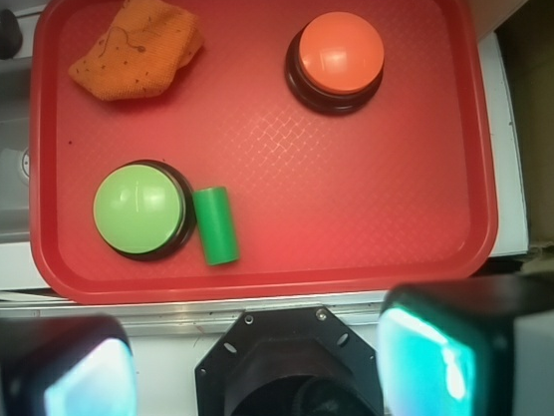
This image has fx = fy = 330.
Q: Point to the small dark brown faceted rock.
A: I don't see any small dark brown faceted rock in this image.
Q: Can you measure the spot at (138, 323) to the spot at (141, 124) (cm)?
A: approx 17 centimetres
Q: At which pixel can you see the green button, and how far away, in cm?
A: (138, 209), 25 centimetres
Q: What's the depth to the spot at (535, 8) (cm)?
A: Roughly 28 centimetres.
